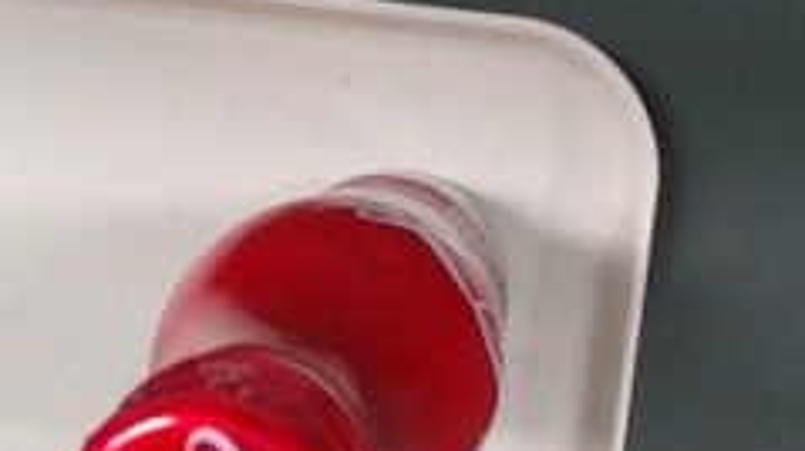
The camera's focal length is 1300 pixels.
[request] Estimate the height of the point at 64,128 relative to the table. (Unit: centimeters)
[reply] It's 0.0 centimeters up.
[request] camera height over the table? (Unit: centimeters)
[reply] It's 30.2 centimeters up.
